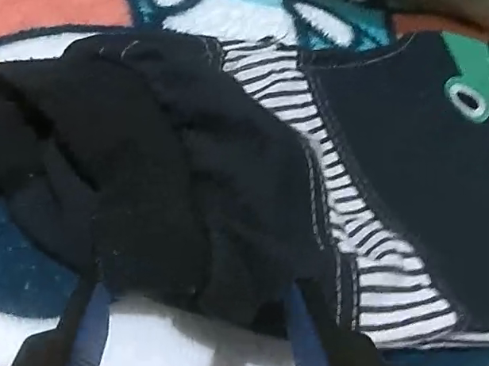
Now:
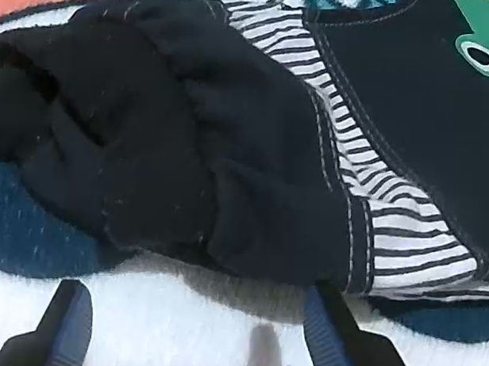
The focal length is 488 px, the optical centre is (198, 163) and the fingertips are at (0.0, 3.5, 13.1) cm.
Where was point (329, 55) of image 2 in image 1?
[322, 99]
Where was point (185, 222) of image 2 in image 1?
[177, 274]
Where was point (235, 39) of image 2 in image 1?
[232, 88]
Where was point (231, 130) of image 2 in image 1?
[226, 184]
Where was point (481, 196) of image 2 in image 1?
[463, 247]
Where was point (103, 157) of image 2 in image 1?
[97, 201]
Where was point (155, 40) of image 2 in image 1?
[153, 85]
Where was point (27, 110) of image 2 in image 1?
[20, 146]
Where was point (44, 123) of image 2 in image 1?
[38, 162]
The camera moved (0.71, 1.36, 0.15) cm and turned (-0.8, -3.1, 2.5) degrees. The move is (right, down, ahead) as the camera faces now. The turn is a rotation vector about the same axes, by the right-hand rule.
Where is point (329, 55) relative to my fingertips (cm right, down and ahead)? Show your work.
In image 1: (322, 99)
Lens distortion: too large to triangulate
Depth ≈ 21.0 cm
Right of the camera ≈ 5.9 cm
Down from the camera ≈ -4.9 cm
From the fingertips = (right, down, depth) − fingertips = (5.9, -4.9, 21.0) − (0.0, 3.5, 13.1) = (5.9, -8.4, 7.9) cm
If I closed now, would that point be between the fingertips? no
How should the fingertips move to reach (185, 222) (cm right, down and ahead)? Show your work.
In image 1: (177, 274)
Lens distortion: small
Corrected for the turn = (177, 274) rotated by (0.8, 3.1, -2.5) degrees = (208, 267)
Disparity in y = 267 − 222 = 45 px
Pixels from centre = 267 − 163 = 104 px
Depth = (focal length × move down − pixels from centre × move ahead) / disparity = (488 × 1.36 − 104 × 0.15) / 45 = (663.68 − 15.6) / 45 = 648.08 / 45 = 14.4 cm
Right of the camera = (x − centre x) × depth / focal length = (185 − 198) × 14.4 / 488 = -0.4 cm
Down from the camera = (y − centre y) × depth / focal length = (222 − 163) × 14.4 / 488 = 1.7 cm
From the fingertips = (right, down, depth) − fingertips = (-0.4, 1.7, 14.4) − (0.0, 3.5, 13.1) = (-0.4, -1.8, 1.3) cm
If I closed now, would that point be between the fingertips? no
